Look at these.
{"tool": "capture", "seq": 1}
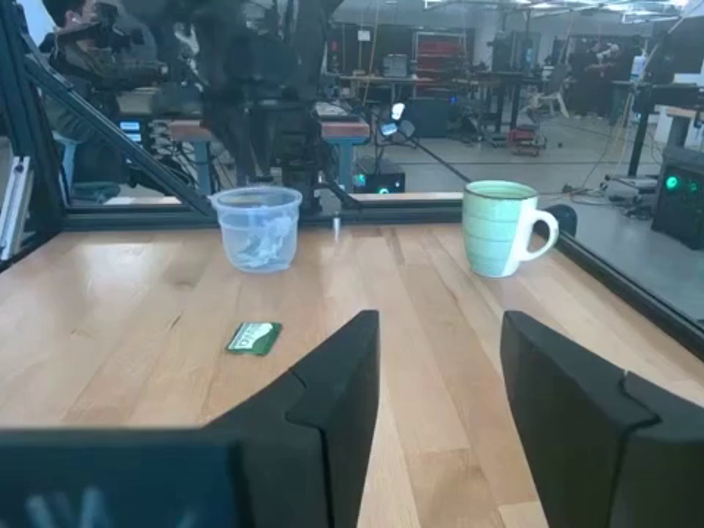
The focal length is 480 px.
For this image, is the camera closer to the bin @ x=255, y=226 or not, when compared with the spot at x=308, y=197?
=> yep
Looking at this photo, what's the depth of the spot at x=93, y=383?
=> 0.398 m
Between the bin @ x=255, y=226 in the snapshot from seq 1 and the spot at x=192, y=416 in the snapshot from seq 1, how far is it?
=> 0.263 m
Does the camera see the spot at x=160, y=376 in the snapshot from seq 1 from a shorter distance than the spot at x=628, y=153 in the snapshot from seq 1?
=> yep
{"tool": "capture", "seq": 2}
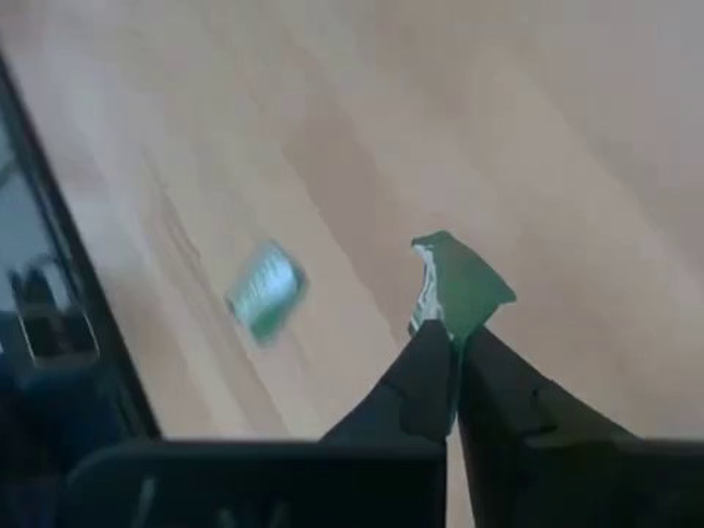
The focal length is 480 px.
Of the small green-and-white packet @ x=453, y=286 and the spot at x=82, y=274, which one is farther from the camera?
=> the spot at x=82, y=274
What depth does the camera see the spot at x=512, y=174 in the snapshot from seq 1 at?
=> 4.149 m
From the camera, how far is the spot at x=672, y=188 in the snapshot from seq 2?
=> 0.212 m
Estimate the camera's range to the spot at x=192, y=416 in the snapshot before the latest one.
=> 0.359 m
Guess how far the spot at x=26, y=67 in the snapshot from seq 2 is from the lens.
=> 0.451 m
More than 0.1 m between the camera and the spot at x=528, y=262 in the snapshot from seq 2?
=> yep
